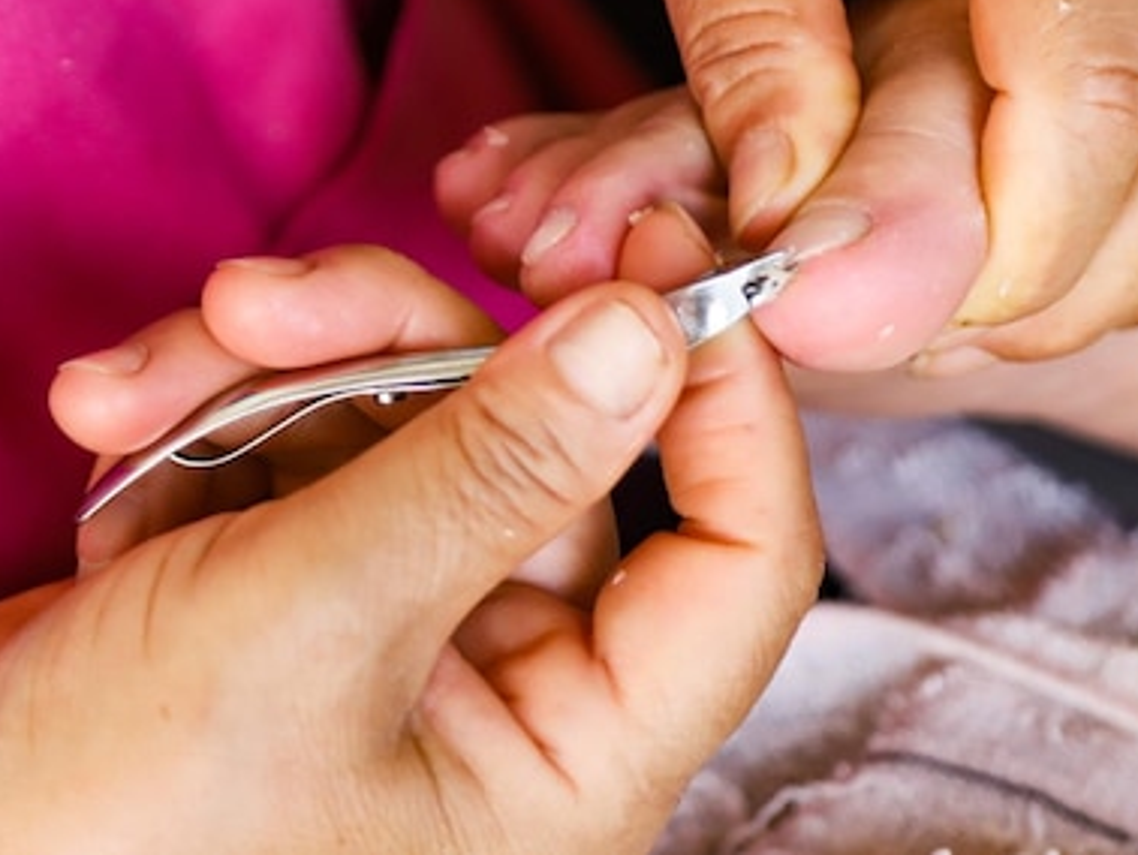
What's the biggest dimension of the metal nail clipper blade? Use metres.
about 0.105 metres
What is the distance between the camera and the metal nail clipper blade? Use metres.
about 0.407 metres
